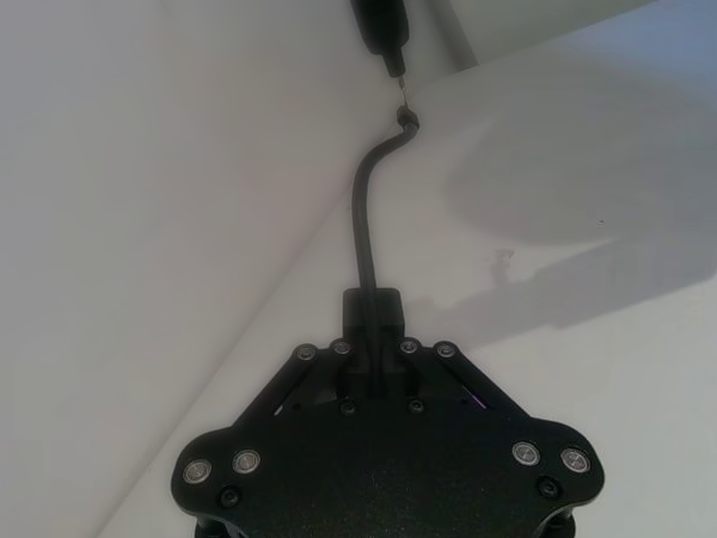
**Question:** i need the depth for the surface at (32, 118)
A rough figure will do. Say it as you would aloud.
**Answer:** forty-three centimetres

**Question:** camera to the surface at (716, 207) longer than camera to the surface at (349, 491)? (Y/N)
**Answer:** Y

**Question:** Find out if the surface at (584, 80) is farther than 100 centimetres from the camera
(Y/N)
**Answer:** N

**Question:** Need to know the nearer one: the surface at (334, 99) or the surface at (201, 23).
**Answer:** the surface at (201, 23)

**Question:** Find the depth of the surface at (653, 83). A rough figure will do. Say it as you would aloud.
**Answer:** fifty-seven centimetres

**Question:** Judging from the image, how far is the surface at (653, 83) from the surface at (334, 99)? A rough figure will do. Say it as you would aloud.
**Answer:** forty-six centimetres

